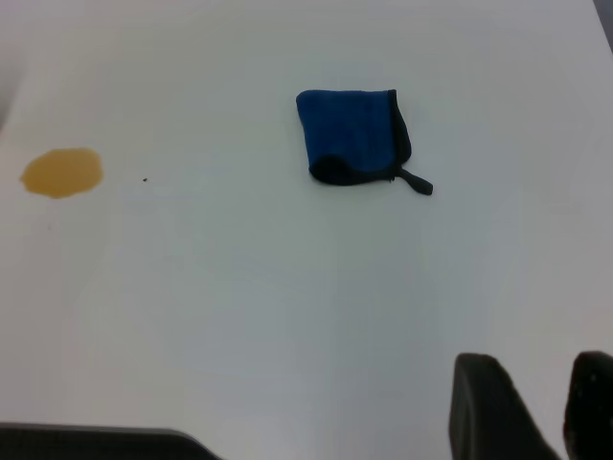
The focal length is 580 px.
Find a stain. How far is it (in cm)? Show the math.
Position in the image: (63, 172)
Edges: (21, 180), (101, 166)
Size in pixels = sqrt((101 - 21)**2 + (180 - 166)**2) = 81 px
True size ~ 7.9 cm
Distance = focal length * true size / size in pixels = 580 * 7.9 / 81 = 56.6 cm
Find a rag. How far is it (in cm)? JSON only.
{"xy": [350, 134], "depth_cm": 60.5}
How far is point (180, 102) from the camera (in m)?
0.65
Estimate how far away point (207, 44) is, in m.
0.70
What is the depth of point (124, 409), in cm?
47.3
